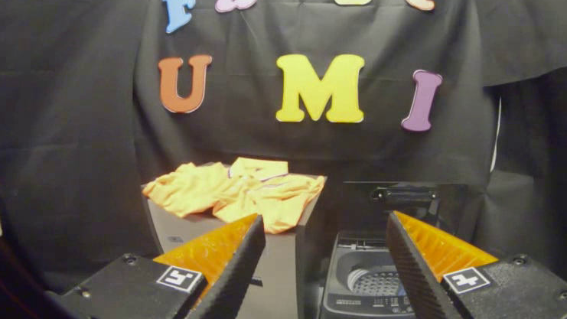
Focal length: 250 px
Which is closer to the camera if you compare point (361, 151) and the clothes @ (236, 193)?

The clothes @ (236, 193).

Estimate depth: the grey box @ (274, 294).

0.501 m.

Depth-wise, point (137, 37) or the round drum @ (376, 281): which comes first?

The round drum @ (376, 281).

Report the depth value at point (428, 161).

0.920 m.

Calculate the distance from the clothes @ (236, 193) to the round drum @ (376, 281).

0.427 m.

